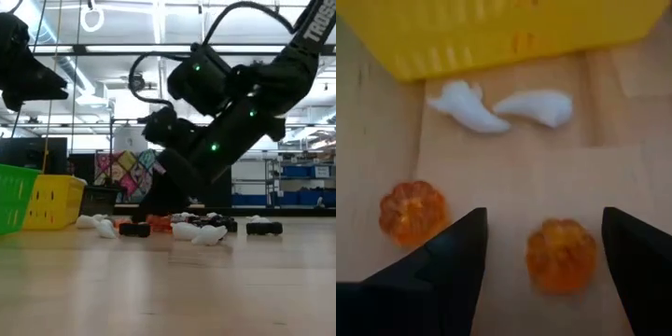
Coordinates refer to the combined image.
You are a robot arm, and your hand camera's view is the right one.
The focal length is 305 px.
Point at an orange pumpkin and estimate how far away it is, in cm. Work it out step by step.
Location: (559, 254)
Opposite edges: (559, 295), (563, 219)
Span in the image = √((563 − 559)² + (295 − 219)²) = 76 px
Real span ≈ 2.5 cm
Depth = focal length × real span / span in the image = 305 × 2.5 / 76 = 10.0 cm
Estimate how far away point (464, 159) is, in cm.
12.5
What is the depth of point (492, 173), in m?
0.122
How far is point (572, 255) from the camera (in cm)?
9.7
